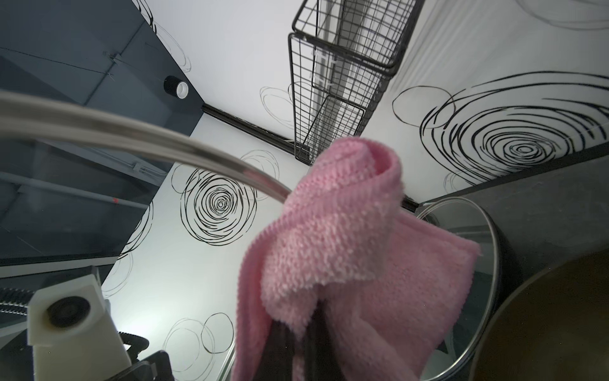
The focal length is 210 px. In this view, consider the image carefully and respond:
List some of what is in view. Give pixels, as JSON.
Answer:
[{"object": "pink cloth", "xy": [329, 237]}]

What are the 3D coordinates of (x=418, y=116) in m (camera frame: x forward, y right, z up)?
(0.456, 0.256, 0.147)

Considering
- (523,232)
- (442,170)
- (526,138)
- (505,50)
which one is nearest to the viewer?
(505,50)

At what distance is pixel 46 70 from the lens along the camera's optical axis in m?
1.837

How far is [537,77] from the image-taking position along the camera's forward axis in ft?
0.953

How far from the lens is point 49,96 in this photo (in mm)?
1918

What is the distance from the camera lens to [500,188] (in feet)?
1.405

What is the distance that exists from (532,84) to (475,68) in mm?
76

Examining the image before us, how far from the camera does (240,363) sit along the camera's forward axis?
81 millimetres

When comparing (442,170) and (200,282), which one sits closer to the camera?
(442,170)

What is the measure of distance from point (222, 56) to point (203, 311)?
0.776 m

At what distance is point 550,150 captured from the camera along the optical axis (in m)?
0.363

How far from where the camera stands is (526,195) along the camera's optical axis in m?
0.368

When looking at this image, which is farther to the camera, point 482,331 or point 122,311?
point 122,311

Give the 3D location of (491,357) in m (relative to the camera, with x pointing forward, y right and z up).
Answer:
(0.235, 0.213, -0.172)

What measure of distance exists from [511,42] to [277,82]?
447mm

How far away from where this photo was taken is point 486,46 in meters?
0.287

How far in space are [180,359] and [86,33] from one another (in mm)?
2769
